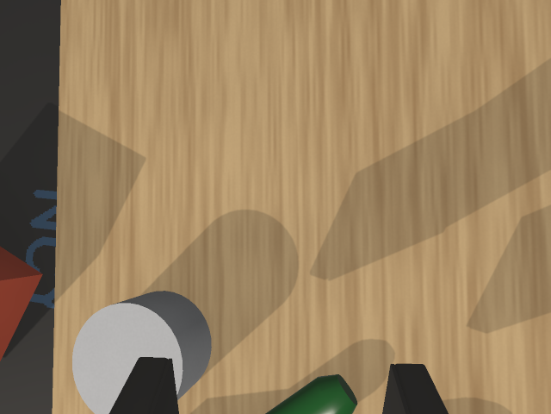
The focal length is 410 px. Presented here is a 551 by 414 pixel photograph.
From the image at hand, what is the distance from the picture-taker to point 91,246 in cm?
15.7

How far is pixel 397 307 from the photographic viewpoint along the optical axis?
0.134 metres

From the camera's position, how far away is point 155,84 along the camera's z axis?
0.509 ft

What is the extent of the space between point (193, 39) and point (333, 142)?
0.066 meters

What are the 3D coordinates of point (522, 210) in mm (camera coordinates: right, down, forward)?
(78, 1, 128)

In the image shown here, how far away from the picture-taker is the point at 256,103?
5.78 inches

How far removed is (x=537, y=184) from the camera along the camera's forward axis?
12.7 cm

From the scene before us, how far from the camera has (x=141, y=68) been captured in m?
0.157

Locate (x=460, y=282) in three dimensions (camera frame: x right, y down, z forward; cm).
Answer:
(5.9, 2.4, 13.0)

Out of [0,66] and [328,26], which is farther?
[0,66]

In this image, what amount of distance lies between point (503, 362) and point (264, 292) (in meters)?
0.079

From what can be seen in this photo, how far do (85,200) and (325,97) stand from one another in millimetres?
100

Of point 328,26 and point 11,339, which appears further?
point 11,339

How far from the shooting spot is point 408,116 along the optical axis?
136mm

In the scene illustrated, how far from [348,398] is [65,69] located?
0.161 metres

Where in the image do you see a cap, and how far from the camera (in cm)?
[135,337], 12.5 cm

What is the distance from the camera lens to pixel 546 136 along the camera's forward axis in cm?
12.7
